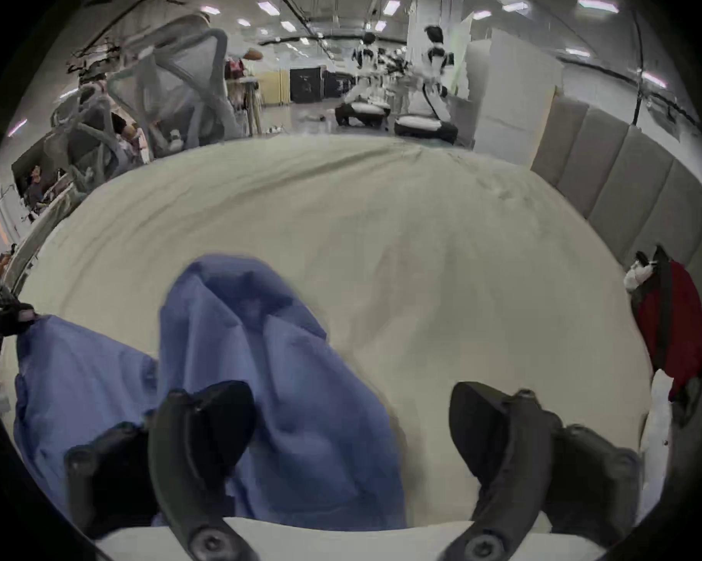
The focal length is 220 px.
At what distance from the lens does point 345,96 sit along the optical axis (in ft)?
8.001

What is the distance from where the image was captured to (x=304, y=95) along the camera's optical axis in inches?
199.37

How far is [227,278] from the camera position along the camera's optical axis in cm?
16.8

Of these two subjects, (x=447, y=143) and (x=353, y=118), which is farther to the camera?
(x=353, y=118)

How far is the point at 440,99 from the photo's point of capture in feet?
5.640

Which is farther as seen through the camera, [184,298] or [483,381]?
[184,298]

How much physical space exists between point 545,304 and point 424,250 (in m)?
0.154

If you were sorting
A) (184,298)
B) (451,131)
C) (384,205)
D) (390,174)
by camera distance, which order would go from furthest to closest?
1. (451,131)
2. (390,174)
3. (384,205)
4. (184,298)

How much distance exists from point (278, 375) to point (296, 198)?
0.226m

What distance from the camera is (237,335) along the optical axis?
17.5 cm

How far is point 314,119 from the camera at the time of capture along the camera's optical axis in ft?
10.204

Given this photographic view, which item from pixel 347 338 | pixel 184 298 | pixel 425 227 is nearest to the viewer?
pixel 347 338

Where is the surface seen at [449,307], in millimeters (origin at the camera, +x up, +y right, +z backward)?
(-23, 84, -174)

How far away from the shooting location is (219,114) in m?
0.619

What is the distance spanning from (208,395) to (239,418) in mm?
31

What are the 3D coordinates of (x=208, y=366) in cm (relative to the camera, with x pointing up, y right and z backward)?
(-7.5, -12.5, -15.7)

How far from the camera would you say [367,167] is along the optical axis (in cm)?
36.8

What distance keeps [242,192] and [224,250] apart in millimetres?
140

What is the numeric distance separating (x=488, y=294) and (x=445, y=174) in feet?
0.984

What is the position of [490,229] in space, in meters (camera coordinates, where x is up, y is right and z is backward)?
(0.071, 0.193, -0.258)

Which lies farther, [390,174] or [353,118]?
[353,118]

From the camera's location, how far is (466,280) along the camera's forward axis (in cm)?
19.5

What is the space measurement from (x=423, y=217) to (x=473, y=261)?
3.48 inches
